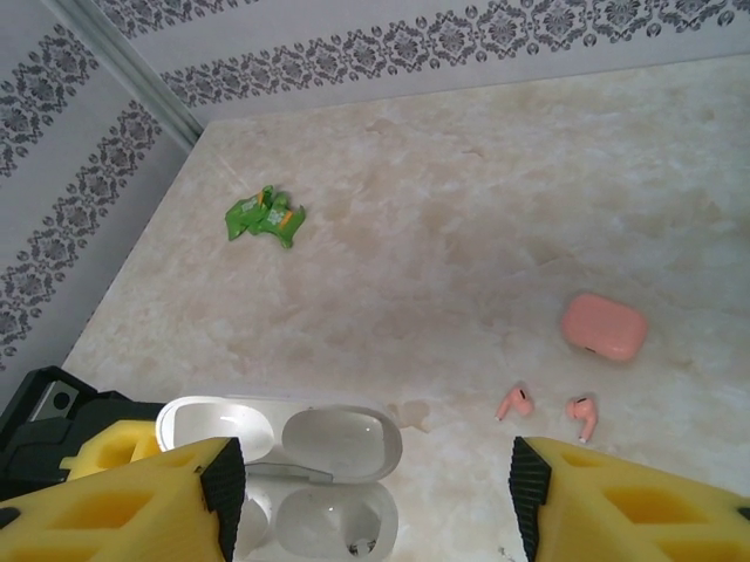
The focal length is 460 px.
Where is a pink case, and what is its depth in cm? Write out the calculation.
Location: (600, 324)
Opposite edges: (594, 351), (613, 302)
Size in pixels = sqrt((613 - 594)**2 + (351 - 302)**2) = 53 px
True size ~ 4.3 cm
Distance = focal length * true size / size in pixels = 460 * 4.3 / 53 = 37.3 cm
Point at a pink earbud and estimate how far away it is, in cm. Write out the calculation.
Location: (581, 409)
Opposite edges: (576, 398), (592, 433)
Size in pixels = sqrt((592 - 576)**2 + (433 - 398)**2) = 38 px
True size ~ 2.7 cm
Distance = focal length * true size / size in pixels = 460 * 2.7 / 38 = 32.7 cm
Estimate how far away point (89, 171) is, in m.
0.703
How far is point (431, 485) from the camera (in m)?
0.369
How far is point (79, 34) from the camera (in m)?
0.671
